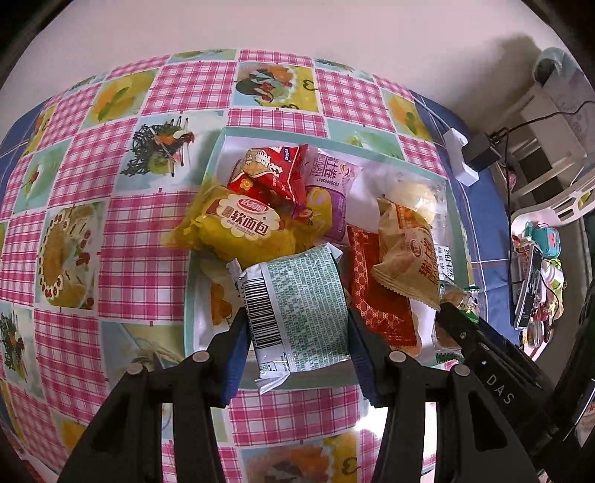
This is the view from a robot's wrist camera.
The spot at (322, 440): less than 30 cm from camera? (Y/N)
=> Y
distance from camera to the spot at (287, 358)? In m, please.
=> around 0.099 m
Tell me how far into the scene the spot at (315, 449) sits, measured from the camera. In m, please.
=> around 0.161 m
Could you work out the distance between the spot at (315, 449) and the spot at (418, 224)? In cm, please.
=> around 23.2 cm
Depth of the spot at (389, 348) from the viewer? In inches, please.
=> around 3.1 in
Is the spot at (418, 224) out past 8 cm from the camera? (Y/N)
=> Y
